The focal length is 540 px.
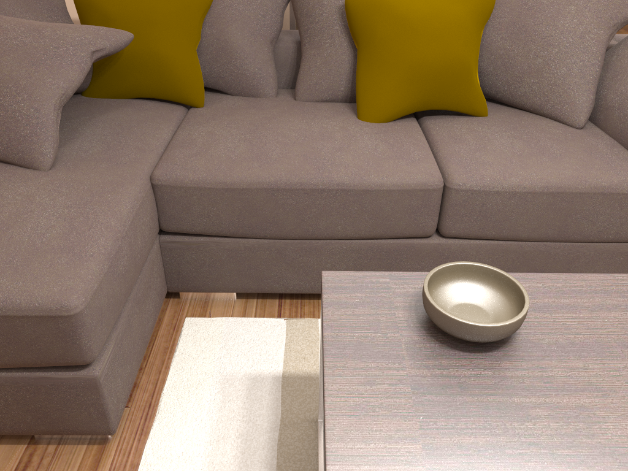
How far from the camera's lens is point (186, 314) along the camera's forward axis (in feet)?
6.72

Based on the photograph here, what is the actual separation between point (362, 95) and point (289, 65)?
0.56m

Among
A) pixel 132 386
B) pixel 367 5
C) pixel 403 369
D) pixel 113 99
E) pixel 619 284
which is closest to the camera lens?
pixel 403 369

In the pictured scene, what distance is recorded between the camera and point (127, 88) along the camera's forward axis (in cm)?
233

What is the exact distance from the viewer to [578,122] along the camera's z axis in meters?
2.10

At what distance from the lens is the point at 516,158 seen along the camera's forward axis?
6.31 ft

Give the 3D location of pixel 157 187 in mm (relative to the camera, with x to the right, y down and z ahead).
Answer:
(-527, -160, 1828)

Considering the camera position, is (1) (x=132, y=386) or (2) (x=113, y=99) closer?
(1) (x=132, y=386)

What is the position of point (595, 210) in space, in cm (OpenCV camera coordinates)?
(97, -9, 186)

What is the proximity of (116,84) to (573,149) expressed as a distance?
6.06ft

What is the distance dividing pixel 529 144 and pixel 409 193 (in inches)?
21.3

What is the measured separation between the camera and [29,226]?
1.48 m

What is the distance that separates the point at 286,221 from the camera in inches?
74.3

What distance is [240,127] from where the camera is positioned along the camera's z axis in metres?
2.10

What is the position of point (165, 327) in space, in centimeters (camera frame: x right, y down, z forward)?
(-54, 34, 199)

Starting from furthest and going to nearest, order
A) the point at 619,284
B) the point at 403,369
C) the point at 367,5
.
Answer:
1. the point at 367,5
2. the point at 619,284
3. the point at 403,369

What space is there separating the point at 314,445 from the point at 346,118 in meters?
1.26

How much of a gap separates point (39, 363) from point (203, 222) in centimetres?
71

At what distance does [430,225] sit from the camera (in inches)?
75.2

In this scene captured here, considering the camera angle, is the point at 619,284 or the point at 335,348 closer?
the point at 335,348

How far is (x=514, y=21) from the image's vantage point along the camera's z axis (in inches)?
86.5

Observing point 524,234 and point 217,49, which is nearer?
point 524,234

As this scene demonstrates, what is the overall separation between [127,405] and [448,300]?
3.48ft
